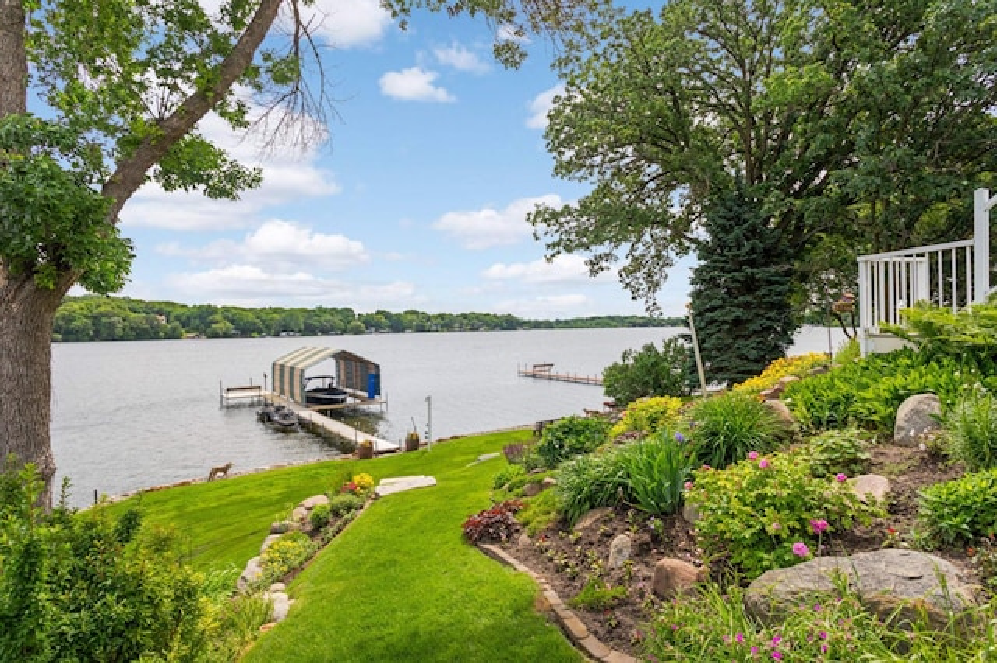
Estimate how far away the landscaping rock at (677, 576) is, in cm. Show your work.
Opposite edges: (652, 578), (702, 578)
True size ≈ 30.7 cm
Size in the image = 702 − 652 = 50 px
Focal length ≈ 510 px
Distance from the camera = focal length × true size ÷ size in the image = 510 × 30.7 ÷ 50 = 313.1 cm
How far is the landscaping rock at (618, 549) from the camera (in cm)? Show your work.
Opposite edges: (622, 533), (617, 569)
True size ≈ 26.0 cm
Size in the image = √((622 − 617)² + (569 − 533)²) = 36 px
Distance from the camera = focal length × true size ÷ size in the image = 510 × 26.0 ÷ 36 = 368.3 cm
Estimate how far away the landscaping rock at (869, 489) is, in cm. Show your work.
Opposite edges: (851, 487), (890, 487)
True size ≈ 25.9 cm
Size in the image = 890 − 851 = 39 px
Distance from the camera = focal length × true size ÷ size in the image = 510 × 25.9 ÷ 39 = 338.7 cm
